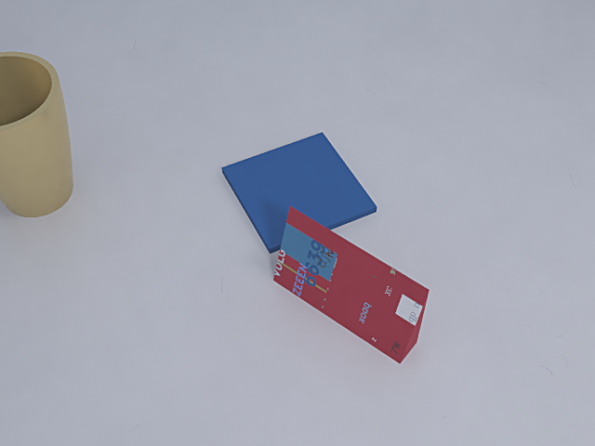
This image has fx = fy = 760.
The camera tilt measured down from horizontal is 51 deg.
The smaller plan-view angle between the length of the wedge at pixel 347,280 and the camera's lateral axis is 38 deg.
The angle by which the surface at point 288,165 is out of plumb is 90 deg.
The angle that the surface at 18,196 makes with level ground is 80 deg.
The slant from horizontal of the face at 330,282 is 72 deg.
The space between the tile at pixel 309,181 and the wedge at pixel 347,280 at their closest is 1.1 cm.
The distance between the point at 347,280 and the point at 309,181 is 10.1 cm.
